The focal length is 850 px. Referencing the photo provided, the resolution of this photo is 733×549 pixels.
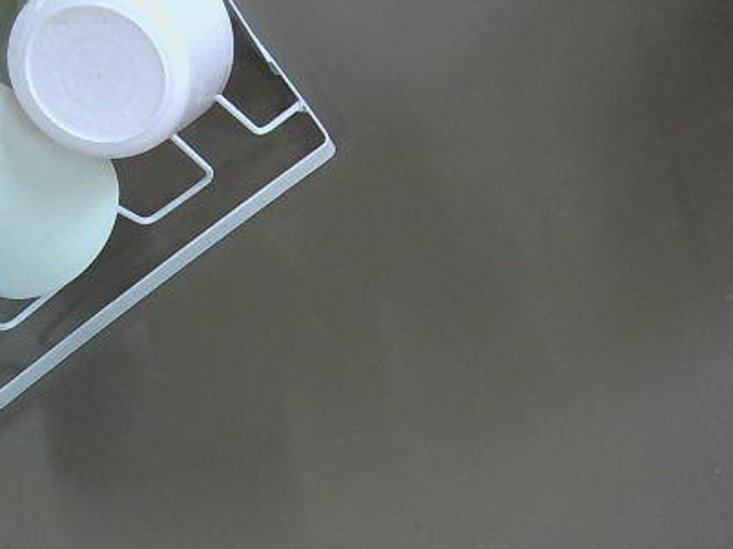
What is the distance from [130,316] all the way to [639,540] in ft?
0.884

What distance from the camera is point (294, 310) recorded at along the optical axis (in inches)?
16.60

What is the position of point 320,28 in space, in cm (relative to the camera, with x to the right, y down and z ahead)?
(-2.3, -12.7, 45.5)

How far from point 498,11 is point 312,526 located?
0.890 ft

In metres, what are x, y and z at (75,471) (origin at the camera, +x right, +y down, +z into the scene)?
(-0.143, 0.097, 0.424)

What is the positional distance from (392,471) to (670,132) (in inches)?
8.28

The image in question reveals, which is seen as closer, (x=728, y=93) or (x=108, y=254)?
(x=728, y=93)

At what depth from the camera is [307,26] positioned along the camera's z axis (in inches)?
17.97

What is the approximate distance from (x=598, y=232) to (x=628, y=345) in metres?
0.056

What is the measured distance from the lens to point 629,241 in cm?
39.7

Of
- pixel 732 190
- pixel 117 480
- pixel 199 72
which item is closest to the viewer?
pixel 199 72

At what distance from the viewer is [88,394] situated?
1.418 ft

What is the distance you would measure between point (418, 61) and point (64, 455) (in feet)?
0.868

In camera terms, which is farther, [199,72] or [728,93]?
[728,93]

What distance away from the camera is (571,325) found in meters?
0.393

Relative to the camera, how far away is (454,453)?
15.35 inches

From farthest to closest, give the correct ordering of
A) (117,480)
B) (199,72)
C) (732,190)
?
(117,480) → (732,190) → (199,72)

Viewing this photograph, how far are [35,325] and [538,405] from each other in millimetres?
256

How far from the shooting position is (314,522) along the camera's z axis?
15.55 inches

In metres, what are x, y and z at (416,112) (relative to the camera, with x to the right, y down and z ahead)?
(0.026, -0.081, 0.434)

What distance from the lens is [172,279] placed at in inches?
17.25

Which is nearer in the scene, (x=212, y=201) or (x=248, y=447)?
(x=248, y=447)

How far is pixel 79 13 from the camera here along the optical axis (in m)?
0.285
